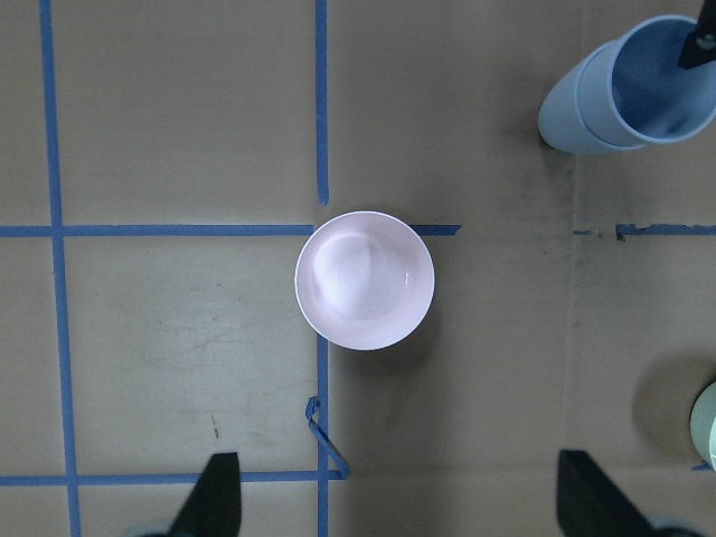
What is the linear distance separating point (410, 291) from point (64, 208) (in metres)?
0.320

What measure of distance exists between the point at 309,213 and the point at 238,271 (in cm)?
8.5

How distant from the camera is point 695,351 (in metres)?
0.508

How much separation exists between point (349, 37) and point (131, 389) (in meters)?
0.381

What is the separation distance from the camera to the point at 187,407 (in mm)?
490

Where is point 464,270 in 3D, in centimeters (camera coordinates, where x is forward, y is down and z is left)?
(48.8, 0.2, -9.6)

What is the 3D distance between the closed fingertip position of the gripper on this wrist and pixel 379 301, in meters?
0.326

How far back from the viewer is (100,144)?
0.460 meters

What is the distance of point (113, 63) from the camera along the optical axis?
1.487ft

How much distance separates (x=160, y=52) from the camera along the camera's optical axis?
454 millimetres

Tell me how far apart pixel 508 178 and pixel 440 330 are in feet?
0.512

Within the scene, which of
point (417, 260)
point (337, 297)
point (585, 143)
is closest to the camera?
point (585, 143)

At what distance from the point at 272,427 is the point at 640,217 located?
404mm

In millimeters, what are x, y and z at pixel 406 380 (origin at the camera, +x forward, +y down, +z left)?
(498, 109, -42)

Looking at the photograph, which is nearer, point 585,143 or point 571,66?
point 585,143

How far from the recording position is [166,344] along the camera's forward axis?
483 millimetres

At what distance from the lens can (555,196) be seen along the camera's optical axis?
19.09 inches

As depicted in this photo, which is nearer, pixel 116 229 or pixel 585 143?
pixel 585 143

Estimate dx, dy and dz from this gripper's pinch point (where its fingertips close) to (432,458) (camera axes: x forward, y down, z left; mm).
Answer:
(347, 128, -56)

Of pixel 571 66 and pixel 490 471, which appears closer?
pixel 571 66

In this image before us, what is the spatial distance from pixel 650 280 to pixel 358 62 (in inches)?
13.56

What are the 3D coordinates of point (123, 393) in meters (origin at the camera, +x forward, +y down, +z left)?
(0.486, 0.118, 0.225)

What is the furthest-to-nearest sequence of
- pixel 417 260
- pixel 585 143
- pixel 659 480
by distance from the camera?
pixel 659 480 > pixel 417 260 > pixel 585 143

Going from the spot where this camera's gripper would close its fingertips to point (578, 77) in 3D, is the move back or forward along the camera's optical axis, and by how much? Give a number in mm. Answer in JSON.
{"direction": "forward", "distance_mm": 214}

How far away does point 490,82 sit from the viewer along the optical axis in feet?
1.544

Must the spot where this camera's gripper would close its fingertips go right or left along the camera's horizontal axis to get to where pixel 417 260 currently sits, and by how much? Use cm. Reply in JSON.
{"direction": "right", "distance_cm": 3.6}

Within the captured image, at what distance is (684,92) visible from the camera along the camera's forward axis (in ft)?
1.187
